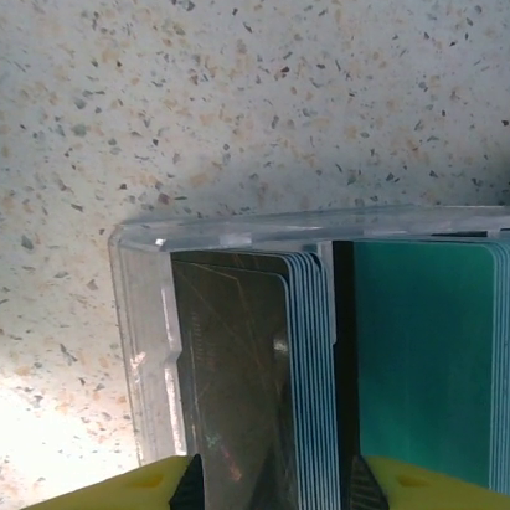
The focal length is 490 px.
Input: Calculate the gripper-frame translation, excluding approach, that aligns the gripper with the tray at [139, 318].
Output: Left: 4.1 centimeters, up: 0.2 centimeters
Input: Forward distance along the gripper's pointing direction, fingertips to the tray at [139, 318]?
Output: 6.0 centimeters
